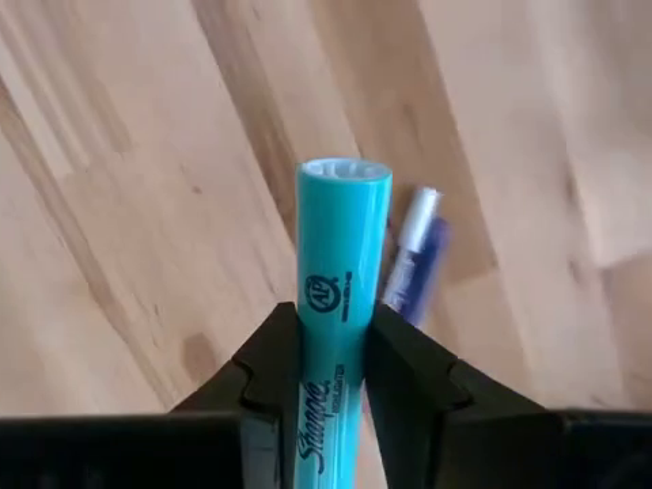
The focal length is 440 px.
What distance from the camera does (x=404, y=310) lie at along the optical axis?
0.684ft

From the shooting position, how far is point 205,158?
193 millimetres

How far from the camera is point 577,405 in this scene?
0.242 meters

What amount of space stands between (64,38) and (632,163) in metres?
0.256

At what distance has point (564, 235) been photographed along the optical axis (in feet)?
0.709

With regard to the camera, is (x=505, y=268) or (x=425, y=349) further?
(x=505, y=268)

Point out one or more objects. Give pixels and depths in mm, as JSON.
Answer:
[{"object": "teal marker", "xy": [345, 258], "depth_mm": 81}]

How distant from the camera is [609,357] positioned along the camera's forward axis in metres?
0.235

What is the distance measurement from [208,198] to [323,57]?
0.261ft

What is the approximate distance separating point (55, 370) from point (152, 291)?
2.71 inches

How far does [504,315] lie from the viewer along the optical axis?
0.736 feet

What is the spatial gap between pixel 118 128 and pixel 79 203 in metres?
0.039

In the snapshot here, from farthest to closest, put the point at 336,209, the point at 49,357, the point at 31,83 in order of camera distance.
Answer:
the point at 49,357 > the point at 31,83 > the point at 336,209

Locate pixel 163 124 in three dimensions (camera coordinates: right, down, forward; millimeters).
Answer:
(-71, -53, 188)

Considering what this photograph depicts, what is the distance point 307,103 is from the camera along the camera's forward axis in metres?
0.191

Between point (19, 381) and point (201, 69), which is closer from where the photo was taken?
point (201, 69)

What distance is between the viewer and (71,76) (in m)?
0.179

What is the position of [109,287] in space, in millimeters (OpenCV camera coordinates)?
(-105, 21, 204)
